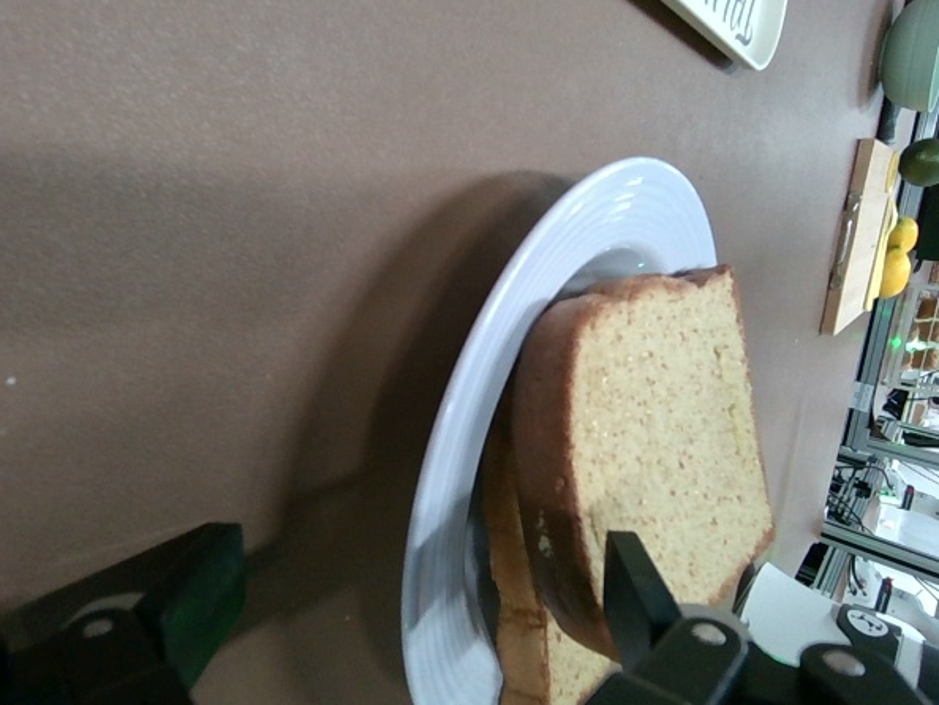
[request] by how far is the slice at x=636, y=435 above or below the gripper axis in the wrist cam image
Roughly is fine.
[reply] The end-effector-frame vertical offset from the gripper line to the slice at x=636, y=435 comes out to 3 centimeters up.
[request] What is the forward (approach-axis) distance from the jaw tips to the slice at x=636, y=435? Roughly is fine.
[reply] Looking down the gripper's axis, the fingertips are behind the slice at x=636, y=435 by 3 centimeters.
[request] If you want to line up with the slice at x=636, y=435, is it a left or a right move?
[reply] The lateral correction needed for the slice at x=636, y=435 is to the right.
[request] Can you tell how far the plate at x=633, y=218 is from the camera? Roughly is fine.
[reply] The plate at x=633, y=218 has a depth from the camera of 21 centimeters.
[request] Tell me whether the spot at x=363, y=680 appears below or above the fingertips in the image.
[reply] The spot at x=363, y=680 appears below the fingertips in the image.
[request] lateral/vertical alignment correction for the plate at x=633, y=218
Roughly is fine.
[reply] The gripper is lined up with the plate at x=633, y=218 once it moves 7 centimeters to the right and 10 centimeters up.
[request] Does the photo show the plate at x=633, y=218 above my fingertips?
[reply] Yes.
